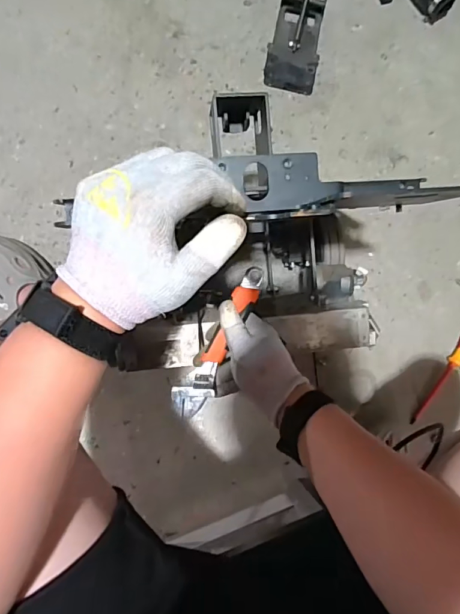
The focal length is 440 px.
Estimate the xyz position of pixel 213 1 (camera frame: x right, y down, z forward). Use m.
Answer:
(-0.034, -0.677, 0.966)

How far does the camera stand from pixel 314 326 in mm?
644

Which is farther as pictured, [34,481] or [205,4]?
[205,4]

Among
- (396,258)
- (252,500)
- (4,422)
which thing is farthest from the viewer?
(396,258)

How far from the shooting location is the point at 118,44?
3.064ft

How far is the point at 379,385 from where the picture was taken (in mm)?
848

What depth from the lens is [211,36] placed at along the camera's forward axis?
954 millimetres

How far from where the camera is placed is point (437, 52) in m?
0.960

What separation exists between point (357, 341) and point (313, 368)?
211 millimetres

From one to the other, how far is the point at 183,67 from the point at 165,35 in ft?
0.277

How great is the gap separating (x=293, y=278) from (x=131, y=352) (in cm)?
39.1

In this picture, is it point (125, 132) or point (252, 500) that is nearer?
point (252, 500)

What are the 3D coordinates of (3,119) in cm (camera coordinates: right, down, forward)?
(-45.1, -37.5, 90.0)

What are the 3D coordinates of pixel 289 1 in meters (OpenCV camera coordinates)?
(0.131, -0.658, 0.929)

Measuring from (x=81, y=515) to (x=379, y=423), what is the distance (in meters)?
0.632

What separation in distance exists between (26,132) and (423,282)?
866 millimetres

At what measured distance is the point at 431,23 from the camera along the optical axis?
958 millimetres

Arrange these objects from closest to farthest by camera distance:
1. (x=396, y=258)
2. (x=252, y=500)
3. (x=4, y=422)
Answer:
1. (x=4, y=422)
2. (x=252, y=500)
3. (x=396, y=258)

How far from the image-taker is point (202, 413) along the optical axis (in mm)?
818

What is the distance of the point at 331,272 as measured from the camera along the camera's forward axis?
688 mm

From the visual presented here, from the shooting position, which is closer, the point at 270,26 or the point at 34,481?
the point at 34,481

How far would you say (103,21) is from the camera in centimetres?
94.4

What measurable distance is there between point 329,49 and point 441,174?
0.373 metres
